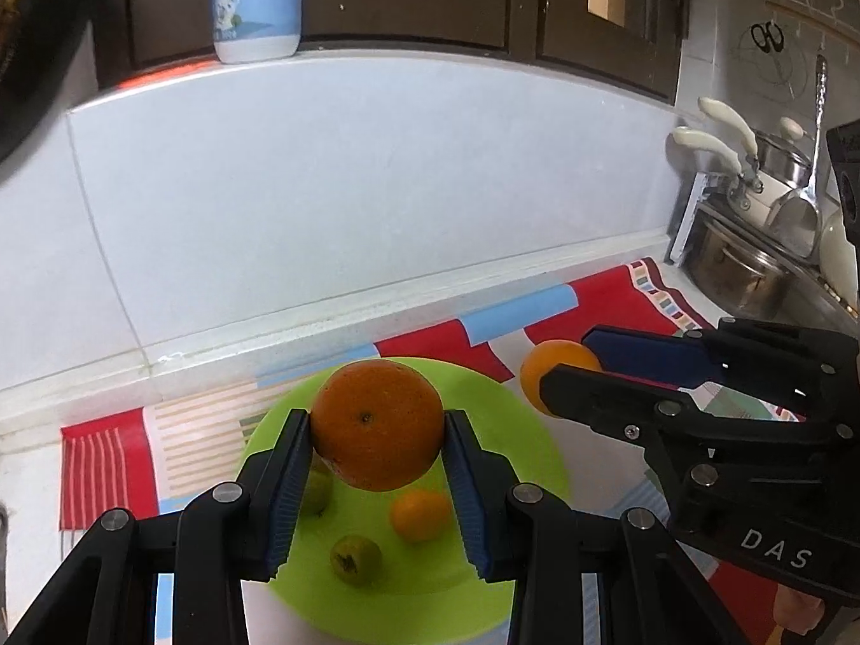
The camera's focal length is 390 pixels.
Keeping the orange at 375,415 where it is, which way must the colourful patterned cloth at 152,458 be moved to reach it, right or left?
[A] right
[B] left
A
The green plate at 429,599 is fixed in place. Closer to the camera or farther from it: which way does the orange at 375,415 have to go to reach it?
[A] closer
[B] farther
B
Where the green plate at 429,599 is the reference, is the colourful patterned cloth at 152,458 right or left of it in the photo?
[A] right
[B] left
B
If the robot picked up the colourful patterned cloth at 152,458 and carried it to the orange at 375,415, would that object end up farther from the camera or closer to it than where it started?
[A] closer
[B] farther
A
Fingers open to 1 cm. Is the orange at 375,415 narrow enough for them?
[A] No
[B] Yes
A
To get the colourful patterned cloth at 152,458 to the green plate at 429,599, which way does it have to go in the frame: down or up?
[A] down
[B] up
A
